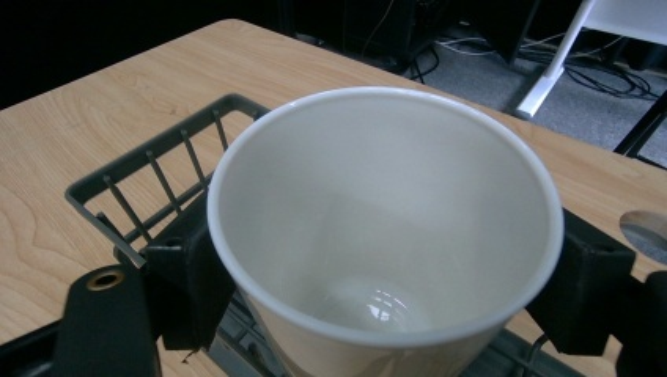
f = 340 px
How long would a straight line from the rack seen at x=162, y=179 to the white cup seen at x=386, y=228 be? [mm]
My estimate is 115 millimetres.
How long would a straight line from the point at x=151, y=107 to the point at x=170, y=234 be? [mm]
My estimate is 335 millimetres.
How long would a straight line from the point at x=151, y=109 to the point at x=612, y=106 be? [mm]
My estimate is 1753 millimetres.
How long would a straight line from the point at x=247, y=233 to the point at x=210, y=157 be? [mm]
My estimate is 244 millimetres.
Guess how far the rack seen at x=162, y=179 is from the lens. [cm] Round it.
Depth: 17 centimetres.
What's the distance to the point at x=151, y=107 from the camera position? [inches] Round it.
Roughly 14 inches.
